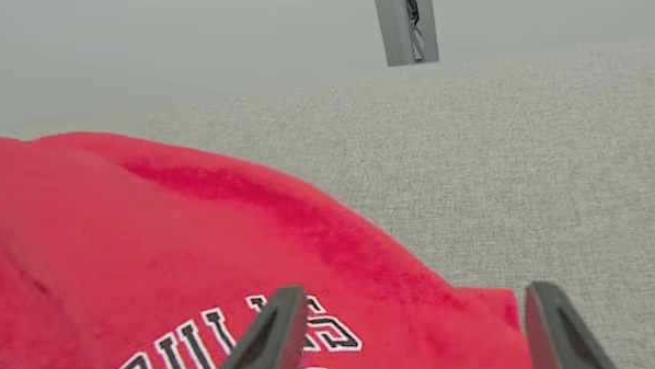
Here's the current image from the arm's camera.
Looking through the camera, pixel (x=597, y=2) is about 60.9 cm away.
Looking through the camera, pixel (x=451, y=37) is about 67.4 cm away.
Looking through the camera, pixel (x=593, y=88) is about 29.3 cm away.
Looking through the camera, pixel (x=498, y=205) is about 21.6 cm away.
